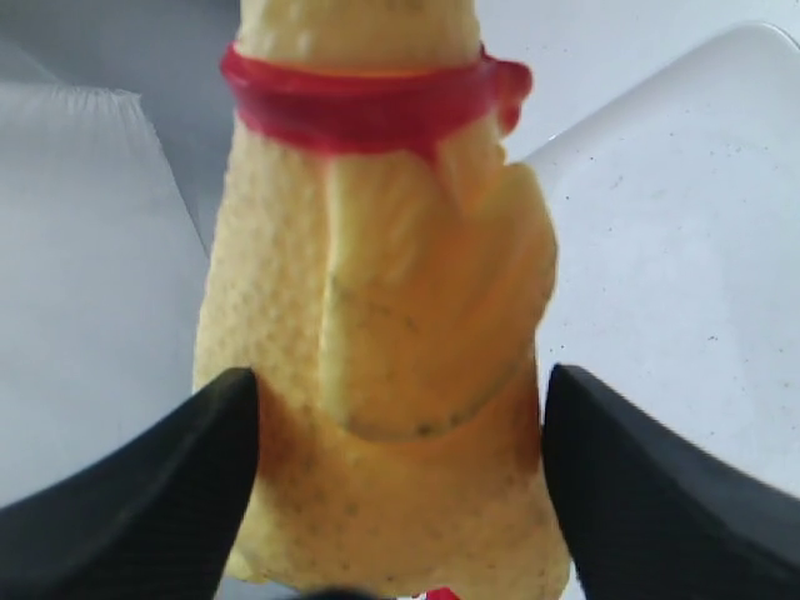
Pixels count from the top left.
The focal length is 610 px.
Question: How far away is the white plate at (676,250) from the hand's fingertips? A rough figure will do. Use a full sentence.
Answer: Distance from the claw tips to the white plate at (676,250) is estimated at 254 mm.

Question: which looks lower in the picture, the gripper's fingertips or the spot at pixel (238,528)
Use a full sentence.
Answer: In the picture, the spot at pixel (238,528) appears lower than the gripper's fingertips.

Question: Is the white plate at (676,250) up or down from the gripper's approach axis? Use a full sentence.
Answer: In the end effector's frame, the vertical direction toward the white plate at (676,250) is down.

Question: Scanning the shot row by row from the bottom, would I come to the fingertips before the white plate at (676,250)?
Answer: Yes.

